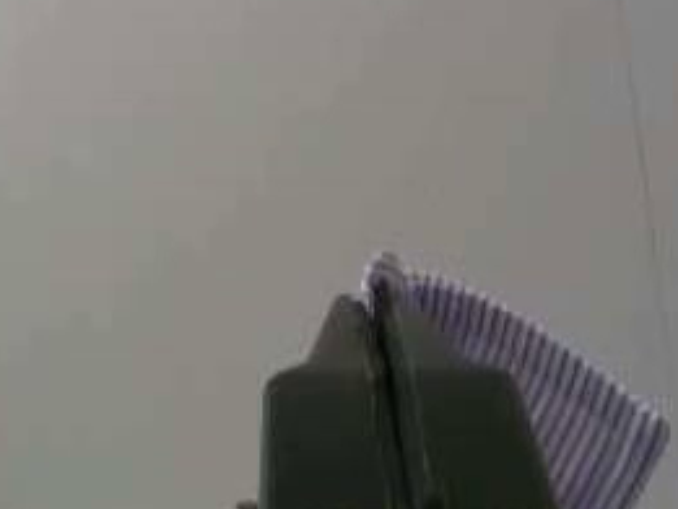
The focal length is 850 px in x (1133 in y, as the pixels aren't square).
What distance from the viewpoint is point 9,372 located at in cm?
130.9

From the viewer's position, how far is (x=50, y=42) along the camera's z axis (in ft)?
3.742

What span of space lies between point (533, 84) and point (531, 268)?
10.4 centimetres

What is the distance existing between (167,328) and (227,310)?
11.9 cm

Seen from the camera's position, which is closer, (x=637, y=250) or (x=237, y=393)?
(x=637, y=250)

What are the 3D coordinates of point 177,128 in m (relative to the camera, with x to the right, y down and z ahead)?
(-0.184, -0.106, 0.959)

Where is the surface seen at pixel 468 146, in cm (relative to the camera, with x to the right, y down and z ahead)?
(10.3, -6.4, 69.7)

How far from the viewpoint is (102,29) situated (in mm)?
1048

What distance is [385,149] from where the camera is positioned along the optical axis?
0.758 metres

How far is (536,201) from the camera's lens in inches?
25.87

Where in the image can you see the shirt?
(572, 434)

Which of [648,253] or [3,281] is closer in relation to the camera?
[648,253]

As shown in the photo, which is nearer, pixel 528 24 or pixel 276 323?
pixel 528 24

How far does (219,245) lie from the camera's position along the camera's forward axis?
3.044 ft

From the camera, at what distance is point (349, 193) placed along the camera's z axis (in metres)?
0.791

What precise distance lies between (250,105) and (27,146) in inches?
19.25

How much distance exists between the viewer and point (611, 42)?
60.6 centimetres

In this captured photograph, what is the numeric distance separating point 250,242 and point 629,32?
16.90 inches
